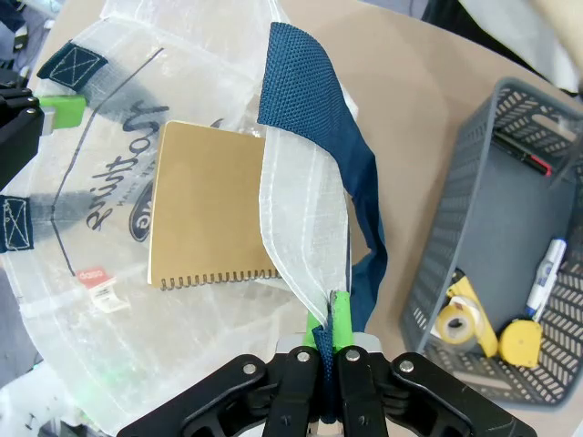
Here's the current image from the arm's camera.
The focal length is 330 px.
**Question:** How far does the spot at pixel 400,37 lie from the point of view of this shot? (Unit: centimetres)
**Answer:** About 37.7 centimeters.

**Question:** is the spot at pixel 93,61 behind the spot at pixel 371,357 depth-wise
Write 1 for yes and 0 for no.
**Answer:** 1

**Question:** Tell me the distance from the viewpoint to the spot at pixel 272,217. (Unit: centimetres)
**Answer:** Somewhere near 11.5 centimeters.

